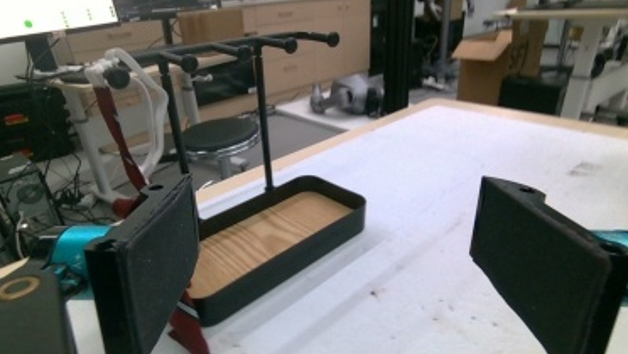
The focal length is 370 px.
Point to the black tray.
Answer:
[313,230]

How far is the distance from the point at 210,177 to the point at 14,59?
64.55 inches

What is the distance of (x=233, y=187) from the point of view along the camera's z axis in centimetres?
51.0

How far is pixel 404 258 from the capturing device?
13.12 inches

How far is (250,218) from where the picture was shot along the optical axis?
389 mm

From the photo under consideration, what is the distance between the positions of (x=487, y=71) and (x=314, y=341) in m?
2.295

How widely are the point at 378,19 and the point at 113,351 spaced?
149.99 inches

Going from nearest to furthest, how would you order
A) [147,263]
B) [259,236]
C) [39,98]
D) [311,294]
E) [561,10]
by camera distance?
1. [147,263]
2. [311,294]
3. [259,236]
4. [561,10]
5. [39,98]

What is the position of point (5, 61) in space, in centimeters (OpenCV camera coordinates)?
(-197.9, -74.3, 223.5)

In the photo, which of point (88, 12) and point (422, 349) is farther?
point (88, 12)

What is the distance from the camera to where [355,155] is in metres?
0.540

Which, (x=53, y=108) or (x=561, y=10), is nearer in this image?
(x=561, y=10)

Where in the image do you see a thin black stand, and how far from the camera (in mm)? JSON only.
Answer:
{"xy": [264, 125], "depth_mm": 369}

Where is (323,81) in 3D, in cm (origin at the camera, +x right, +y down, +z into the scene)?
(7.7, -86.5, 332.6)

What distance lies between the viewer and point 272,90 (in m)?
3.006

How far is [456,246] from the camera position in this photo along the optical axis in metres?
0.345

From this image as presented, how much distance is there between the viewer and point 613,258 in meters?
0.063

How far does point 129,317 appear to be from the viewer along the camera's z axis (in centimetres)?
6.4

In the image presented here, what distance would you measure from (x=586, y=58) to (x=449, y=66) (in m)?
1.929
